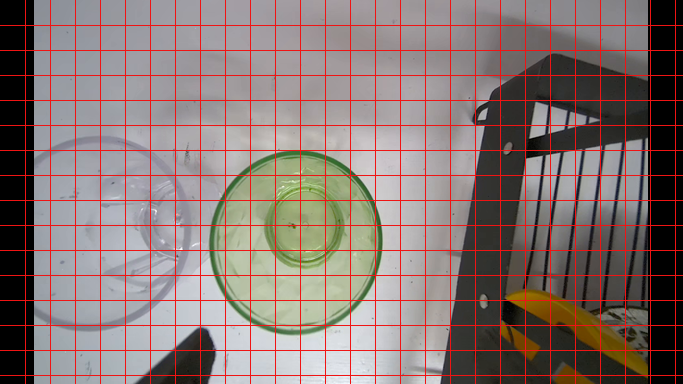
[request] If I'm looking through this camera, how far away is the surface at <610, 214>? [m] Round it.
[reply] 0.25
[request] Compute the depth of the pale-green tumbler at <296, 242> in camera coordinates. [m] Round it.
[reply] 0.22
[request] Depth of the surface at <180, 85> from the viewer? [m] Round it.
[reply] 0.22
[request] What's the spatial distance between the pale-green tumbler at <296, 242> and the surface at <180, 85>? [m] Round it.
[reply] 0.15
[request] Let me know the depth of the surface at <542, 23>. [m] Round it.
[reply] 0.25
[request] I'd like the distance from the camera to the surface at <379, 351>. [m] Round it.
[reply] 0.23
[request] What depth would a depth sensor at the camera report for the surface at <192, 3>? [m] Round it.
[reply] 0.22
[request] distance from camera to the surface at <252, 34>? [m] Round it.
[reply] 0.22
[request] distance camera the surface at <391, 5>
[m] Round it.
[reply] 0.24
